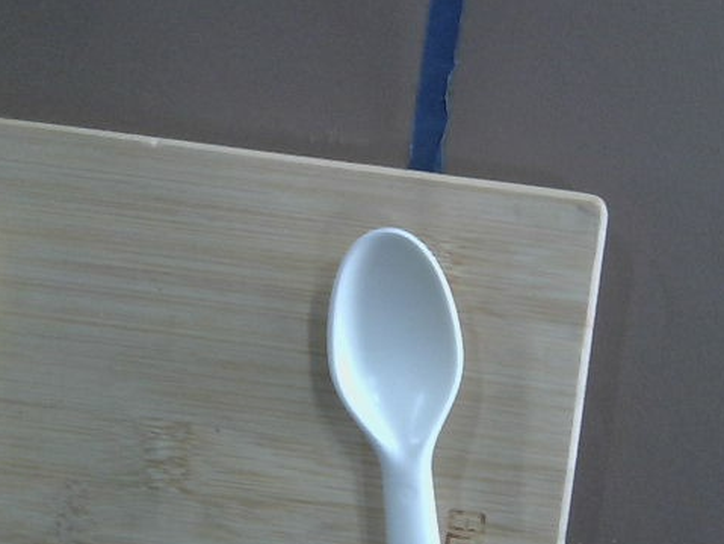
For this image, determine the depth of point (244,506). Report lengths in cm. The distance from the camera to point (244,506) is 18.4 centimeters.
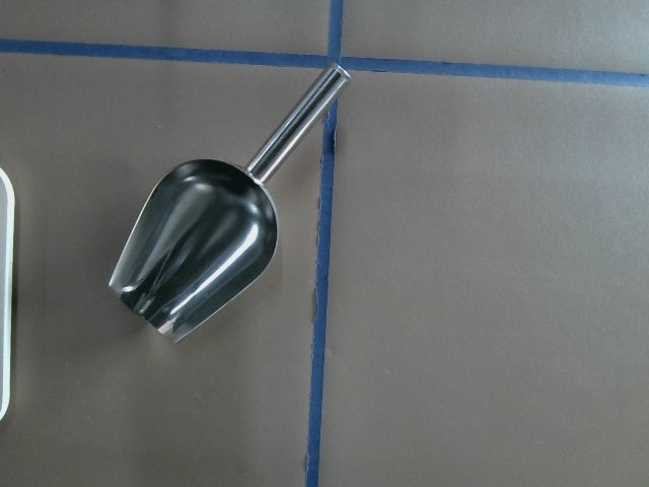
For this image, determine the depth of point (422,346). Report lengths in cm. The distance from the camera to point (422,346) is 38.0 centimeters.
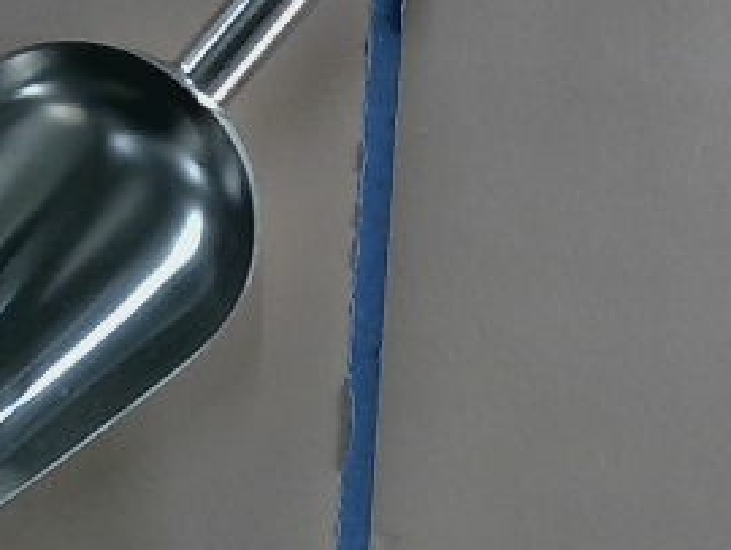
For this image, determine the depth of point (372,237). Report lengths in cm. The distance from the camera to point (372,237) is 38.5 centimeters.
